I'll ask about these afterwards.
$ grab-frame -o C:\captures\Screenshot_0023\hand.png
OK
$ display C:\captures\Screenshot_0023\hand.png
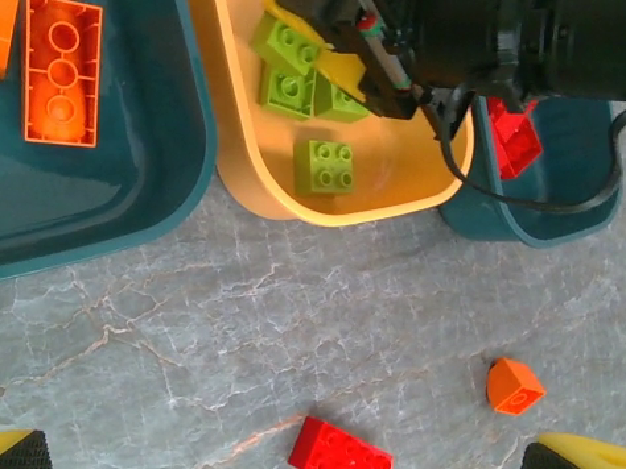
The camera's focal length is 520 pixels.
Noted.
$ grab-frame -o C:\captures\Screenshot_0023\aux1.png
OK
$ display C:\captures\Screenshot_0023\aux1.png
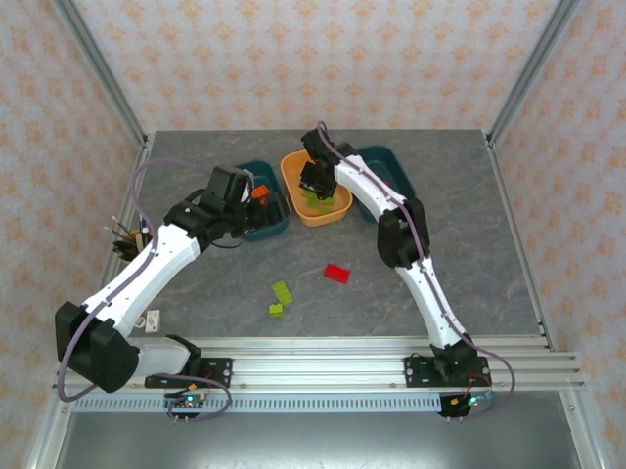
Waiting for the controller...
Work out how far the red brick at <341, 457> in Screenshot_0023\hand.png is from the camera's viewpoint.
12 in
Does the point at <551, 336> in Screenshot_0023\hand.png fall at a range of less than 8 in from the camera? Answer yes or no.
No
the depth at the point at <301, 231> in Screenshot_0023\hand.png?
13 in
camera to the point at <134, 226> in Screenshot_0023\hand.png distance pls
9 in
